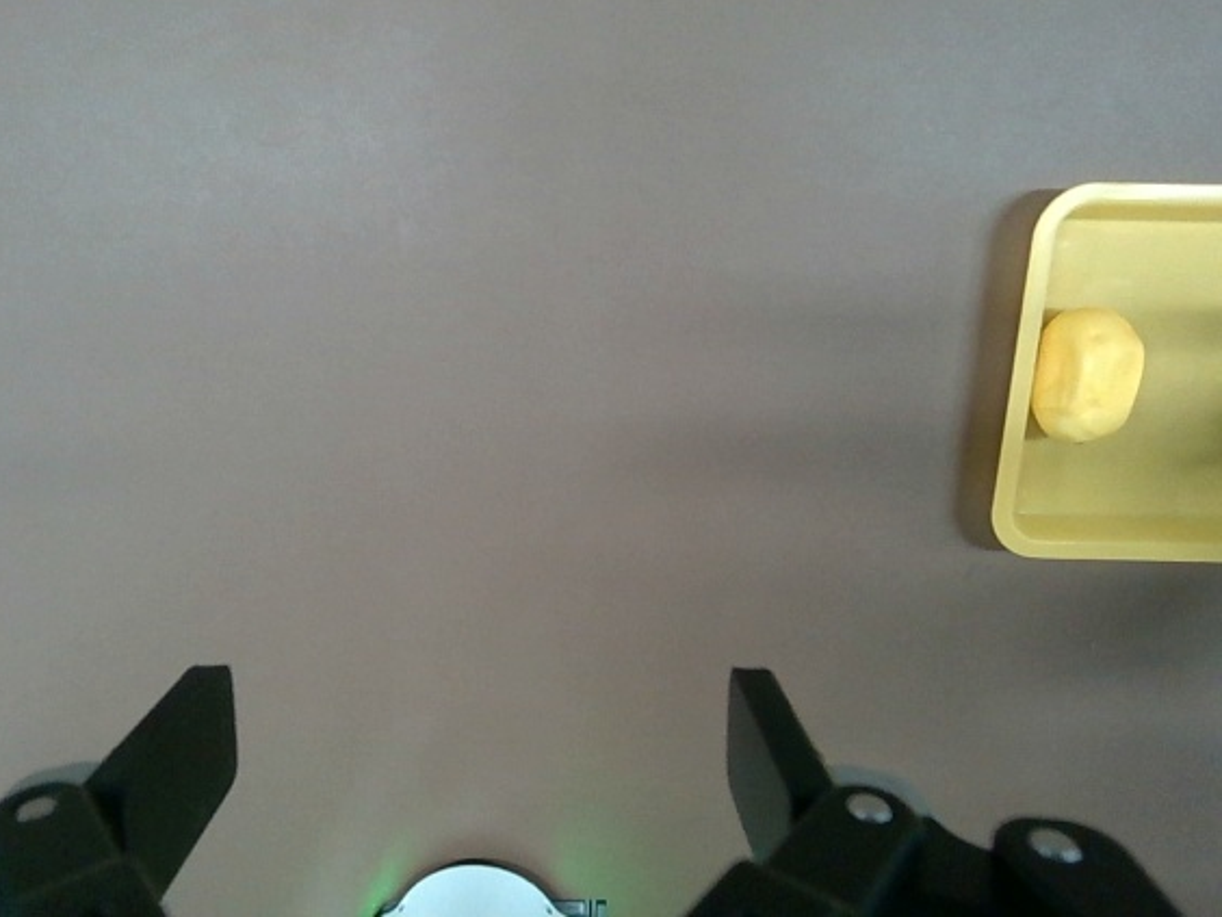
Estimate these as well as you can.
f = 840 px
The real-world length of the potato at (1086, 373) comes to approximately 3.5 in.
